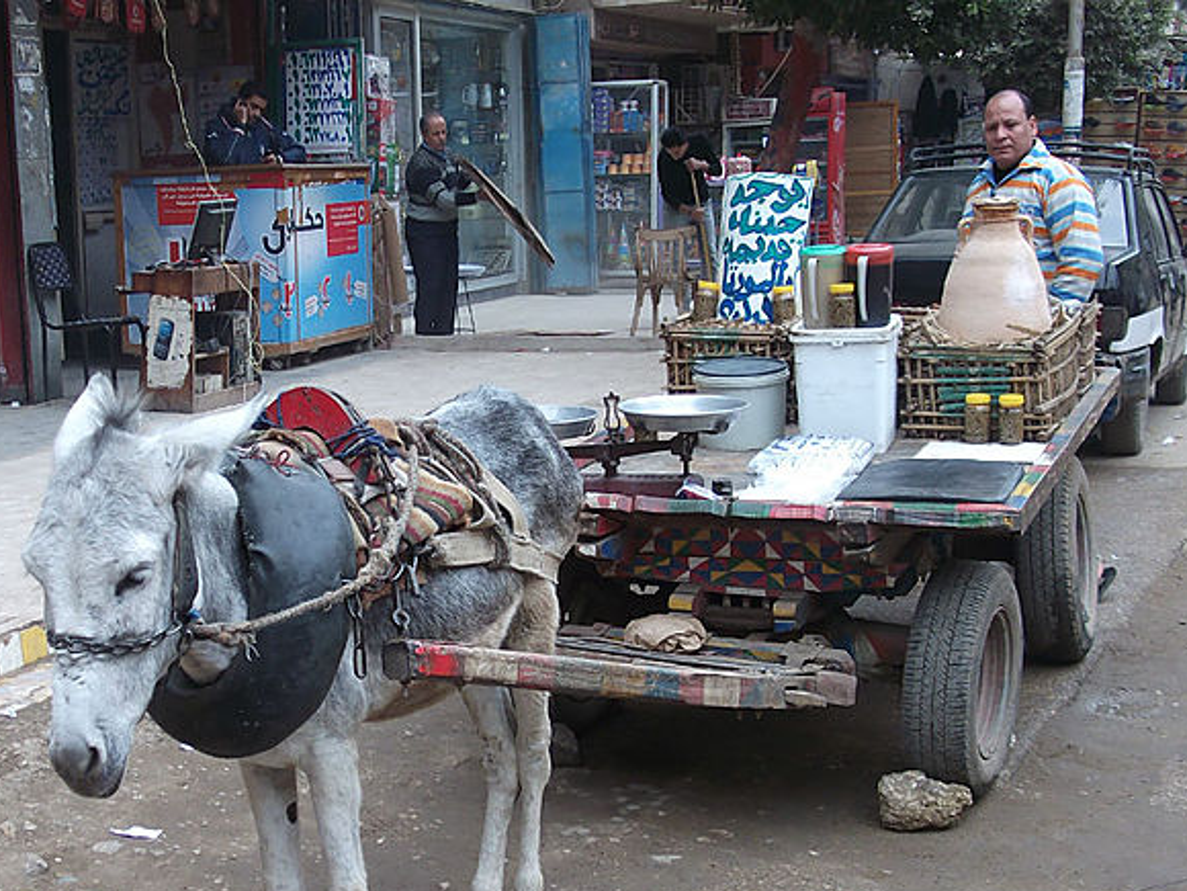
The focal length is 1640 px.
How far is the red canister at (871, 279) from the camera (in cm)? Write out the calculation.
Opposite edges: (868, 242), (868, 327)
True span ≈ 29.8 cm
Span in the image = 327 − 242 = 85 px
Distance = focal length × true span / span in the image = 1640 × 29.8 / 85 = 575.0 cm
